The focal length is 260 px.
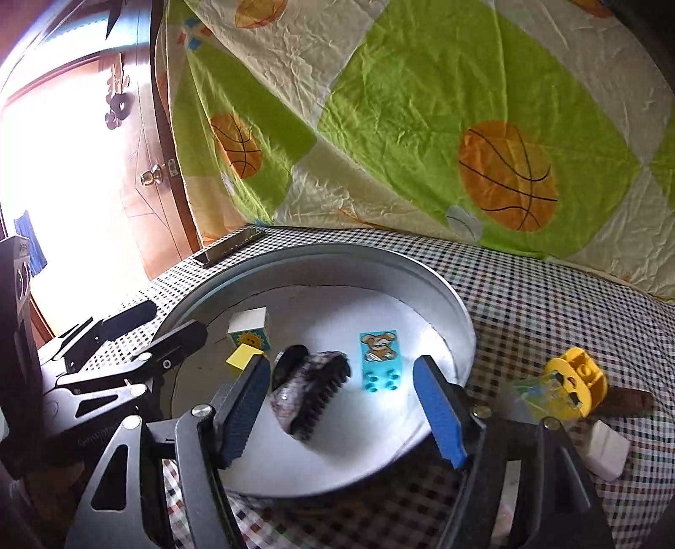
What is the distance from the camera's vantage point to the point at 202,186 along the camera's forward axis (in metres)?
0.582

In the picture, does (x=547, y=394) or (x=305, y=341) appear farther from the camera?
(x=305, y=341)

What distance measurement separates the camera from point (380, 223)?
0.457 meters

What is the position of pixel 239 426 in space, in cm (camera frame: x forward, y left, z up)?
(7.4, 3.4, -4.6)

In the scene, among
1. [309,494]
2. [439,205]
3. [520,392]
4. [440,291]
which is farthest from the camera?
[439,205]

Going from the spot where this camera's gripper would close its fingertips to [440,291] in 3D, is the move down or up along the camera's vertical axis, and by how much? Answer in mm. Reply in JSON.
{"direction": "up", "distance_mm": 36}

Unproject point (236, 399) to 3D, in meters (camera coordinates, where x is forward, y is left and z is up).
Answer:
(0.079, 0.036, -0.037)

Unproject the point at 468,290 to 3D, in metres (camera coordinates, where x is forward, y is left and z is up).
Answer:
(0.302, -0.163, 0.001)

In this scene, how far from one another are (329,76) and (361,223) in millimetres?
275

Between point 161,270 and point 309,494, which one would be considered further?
point 161,270

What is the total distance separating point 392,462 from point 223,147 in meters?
0.604

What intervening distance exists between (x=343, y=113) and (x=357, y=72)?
0.245ft

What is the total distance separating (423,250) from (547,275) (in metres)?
0.210

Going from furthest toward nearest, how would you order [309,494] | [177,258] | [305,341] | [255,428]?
[177,258]
[305,341]
[255,428]
[309,494]

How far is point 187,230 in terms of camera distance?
685 mm

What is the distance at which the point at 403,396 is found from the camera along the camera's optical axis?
190 millimetres

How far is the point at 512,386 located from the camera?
136 mm

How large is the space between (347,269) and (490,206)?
23.5 centimetres

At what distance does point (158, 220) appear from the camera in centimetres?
74.2

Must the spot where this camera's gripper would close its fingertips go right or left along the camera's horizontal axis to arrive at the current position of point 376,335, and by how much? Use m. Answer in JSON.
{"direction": "right", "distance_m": 0.028}

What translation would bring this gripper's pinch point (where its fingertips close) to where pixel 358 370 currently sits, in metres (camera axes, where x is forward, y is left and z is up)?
(0.090, -0.015, -0.033)

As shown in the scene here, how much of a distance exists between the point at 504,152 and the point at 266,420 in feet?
1.353

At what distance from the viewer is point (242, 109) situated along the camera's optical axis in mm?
407

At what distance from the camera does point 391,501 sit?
0.127 m

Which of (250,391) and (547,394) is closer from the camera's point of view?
(250,391)

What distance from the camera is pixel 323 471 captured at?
147mm

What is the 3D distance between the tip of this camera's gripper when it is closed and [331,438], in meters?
0.084
